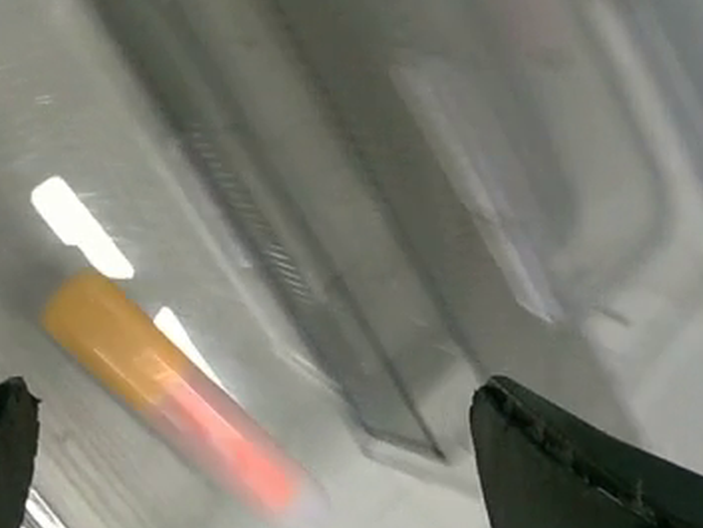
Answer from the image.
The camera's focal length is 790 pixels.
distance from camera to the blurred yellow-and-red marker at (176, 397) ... 24 cm
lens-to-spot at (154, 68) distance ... 30 cm
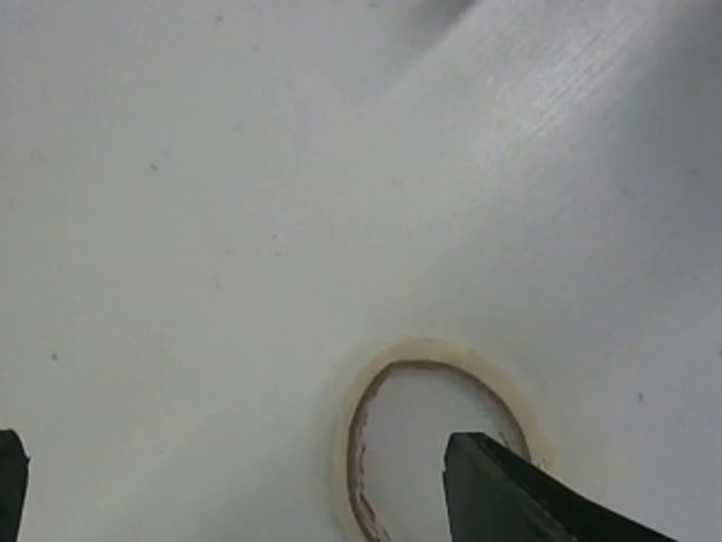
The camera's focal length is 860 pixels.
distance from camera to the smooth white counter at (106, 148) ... 33 cm
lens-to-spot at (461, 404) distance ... 31 cm
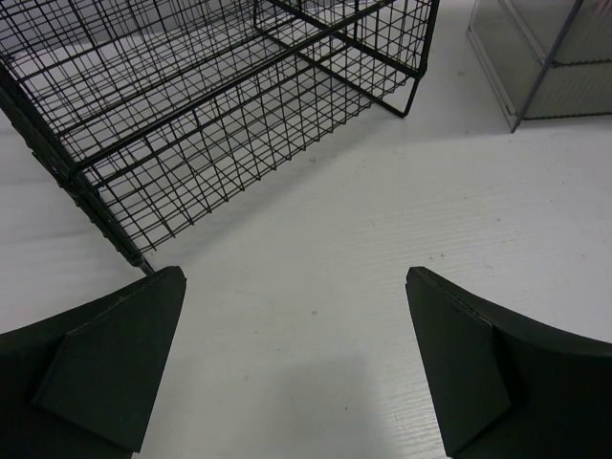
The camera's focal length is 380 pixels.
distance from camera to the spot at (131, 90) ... 38 cm
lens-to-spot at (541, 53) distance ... 29 cm
